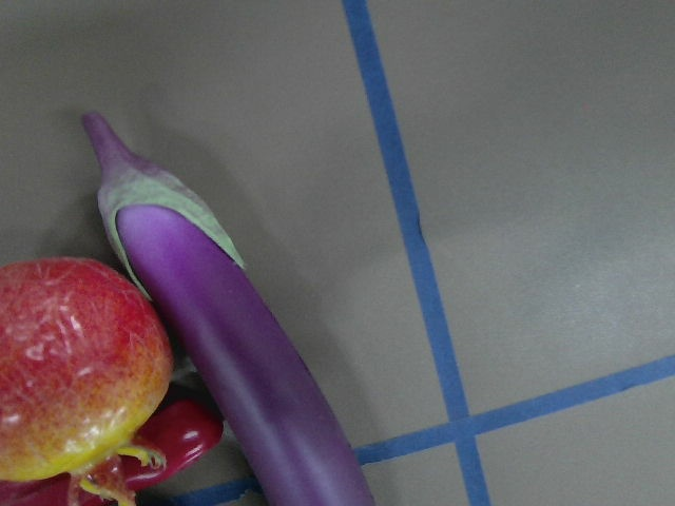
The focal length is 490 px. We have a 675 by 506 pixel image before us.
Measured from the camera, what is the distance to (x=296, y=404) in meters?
0.19

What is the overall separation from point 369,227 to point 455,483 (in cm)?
12.8

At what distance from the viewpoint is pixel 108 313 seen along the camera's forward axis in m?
0.16

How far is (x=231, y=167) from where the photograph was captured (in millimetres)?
209

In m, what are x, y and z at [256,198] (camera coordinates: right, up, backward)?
(-0.035, 0.024, -0.211)

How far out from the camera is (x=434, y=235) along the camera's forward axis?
21.7 centimetres

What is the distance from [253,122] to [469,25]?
0.330 feet

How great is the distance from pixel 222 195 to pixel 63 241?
7.0 centimetres

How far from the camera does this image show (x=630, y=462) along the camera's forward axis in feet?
0.77

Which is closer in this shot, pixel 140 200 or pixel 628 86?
pixel 140 200

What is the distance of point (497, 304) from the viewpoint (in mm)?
222

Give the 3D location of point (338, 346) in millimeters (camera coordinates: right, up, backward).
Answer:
(0, -41, -220)

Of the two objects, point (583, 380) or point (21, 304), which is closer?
point (21, 304)

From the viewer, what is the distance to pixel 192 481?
223 mm

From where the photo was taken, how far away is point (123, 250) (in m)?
0.18

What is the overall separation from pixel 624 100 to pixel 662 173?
0.122 feet

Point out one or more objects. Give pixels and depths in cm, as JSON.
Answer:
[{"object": "pomegranate", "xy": [73, 369], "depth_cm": 14.6}, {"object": "eggplant", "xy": [232, 348], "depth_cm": 18.2}]

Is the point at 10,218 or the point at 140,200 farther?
the point at 10,218
